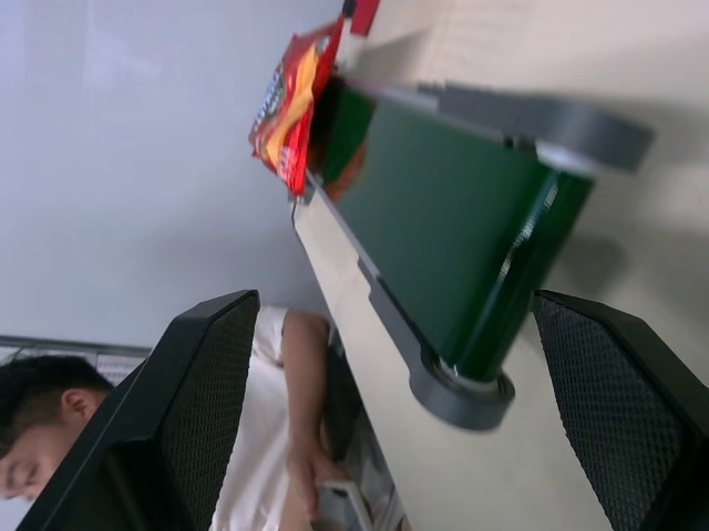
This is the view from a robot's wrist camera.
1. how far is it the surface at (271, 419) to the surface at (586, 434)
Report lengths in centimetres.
From the surface at (271, 419) to the surface at (586, 434) it is 75.7 cm.
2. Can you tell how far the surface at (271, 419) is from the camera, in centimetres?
The estimated depth of the surface at (271, 419) from the camera is 77.3 cm.
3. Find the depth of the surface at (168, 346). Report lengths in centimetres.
From the viewpoint of this photo, the surface at (168, 346) is 7.0 cm away.
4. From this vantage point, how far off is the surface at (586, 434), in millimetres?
The surface at (586, 434) sits 80 mm from the camera.
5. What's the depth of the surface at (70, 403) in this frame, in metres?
The camera is separated from the surface at (70, 403) by 0.785 m.
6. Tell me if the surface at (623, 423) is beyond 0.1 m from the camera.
Nope.
